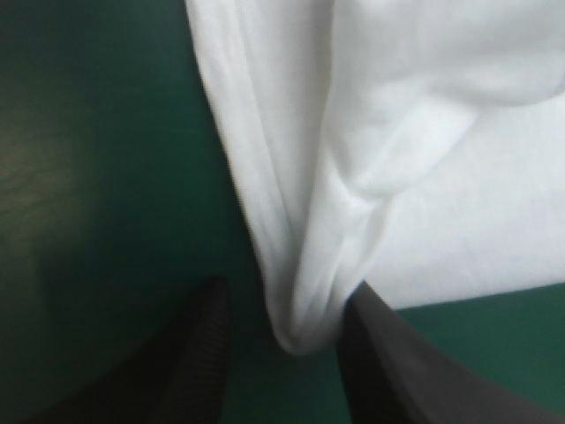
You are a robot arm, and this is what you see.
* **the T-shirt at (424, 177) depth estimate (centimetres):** 11.3
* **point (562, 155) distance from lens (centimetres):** 12.0
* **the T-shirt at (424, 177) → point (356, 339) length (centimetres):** 4.5
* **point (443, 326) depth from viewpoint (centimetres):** 12.9
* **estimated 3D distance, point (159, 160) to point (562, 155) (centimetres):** 10.7
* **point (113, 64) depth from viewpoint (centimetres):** 9.8
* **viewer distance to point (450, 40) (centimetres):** 10.1
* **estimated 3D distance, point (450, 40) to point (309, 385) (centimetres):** 10.0
